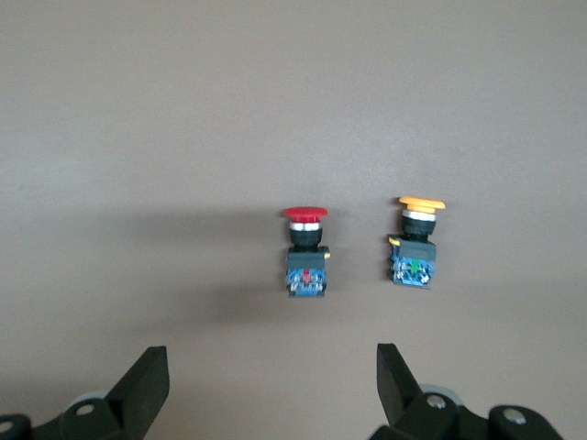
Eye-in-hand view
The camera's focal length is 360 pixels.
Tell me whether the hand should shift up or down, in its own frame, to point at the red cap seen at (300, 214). Up.
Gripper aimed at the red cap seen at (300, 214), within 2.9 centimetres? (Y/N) N.
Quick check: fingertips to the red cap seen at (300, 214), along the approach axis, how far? 14.8 centimetres.
